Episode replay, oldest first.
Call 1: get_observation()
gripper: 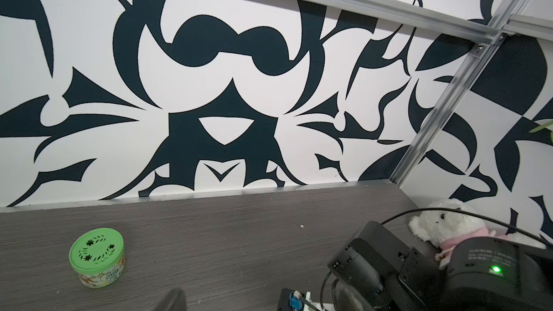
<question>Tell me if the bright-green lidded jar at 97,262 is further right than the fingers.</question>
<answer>no</answer>
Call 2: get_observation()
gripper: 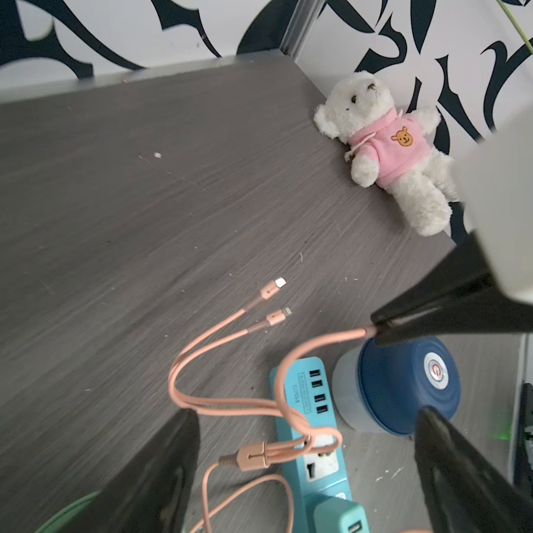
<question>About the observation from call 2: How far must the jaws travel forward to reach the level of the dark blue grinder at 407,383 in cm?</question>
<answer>Looks like 11.6 cm.</answer>
